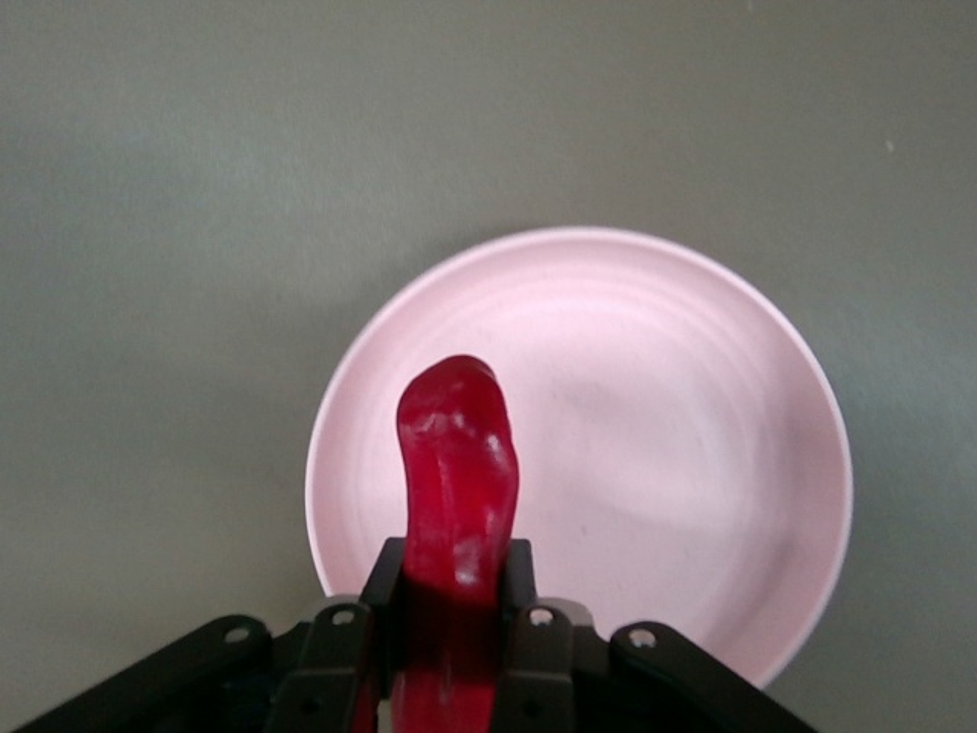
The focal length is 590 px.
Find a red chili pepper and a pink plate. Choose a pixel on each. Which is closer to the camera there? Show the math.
Red chili pepper: pixel (452, 423), depth ≈ 12.7 cm
Pink plate: pixel (677, 419), depth ≈ 23.1 cm
Depths: 12.7 < 23.1
Closer: red chili pepper
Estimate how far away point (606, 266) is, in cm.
21.6
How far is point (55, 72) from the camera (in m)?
0.227
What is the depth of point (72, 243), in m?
0.235
